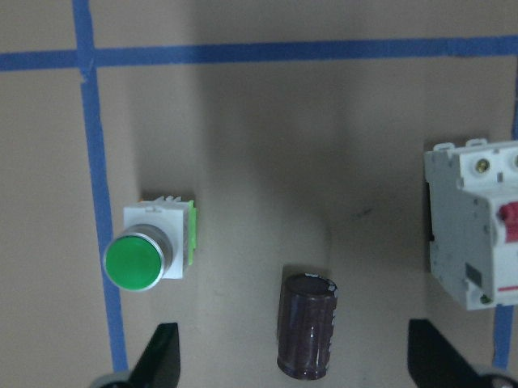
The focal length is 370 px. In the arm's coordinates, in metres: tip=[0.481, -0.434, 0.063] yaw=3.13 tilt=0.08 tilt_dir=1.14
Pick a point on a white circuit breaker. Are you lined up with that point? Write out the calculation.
White circuit breaker: pixel (472, 178)
Where the gripper would land: (286, 280)
Gap right in the image ~ 0.082 m
Gap up in the image ~ 0.063 m
Image right, in the arm's axes = (cos(yaw), sin(yaw)) = (cos(3.13), sin(3.13)) = (-1.000, 0.012)
Image up, in the arm's axes = (-sin(yaw), cos(yaw)) = (-0.012, -1.000)
Move = gap right * image right + gap up * image up = 0.082 * (-1.000, 0.012) + 0.063 * (-0.012, -1.000) = (-0.083, -0.062) m
New position = tip + move = (0.481, -0.434) + (-0.083, -0.062) = (0.398, -0.496) m
Distance to move = sqrt((-0.083)**2 + (-0.062)**2) = 0.104 m
Lined up (within 0.02 m)? 0.104 >= 0.02, so no
